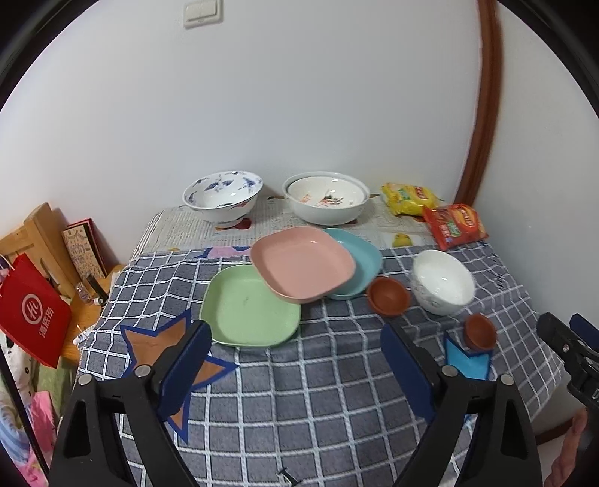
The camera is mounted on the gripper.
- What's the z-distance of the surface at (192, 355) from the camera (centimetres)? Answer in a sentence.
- The surface at (192, 355) appears at a camera distance of 8.3 cm.
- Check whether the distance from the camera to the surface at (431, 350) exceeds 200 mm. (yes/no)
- Yes
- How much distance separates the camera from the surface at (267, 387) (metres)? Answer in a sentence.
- From the viewpoint of this photo, the surface at (267, 387) is 0.247 m away.
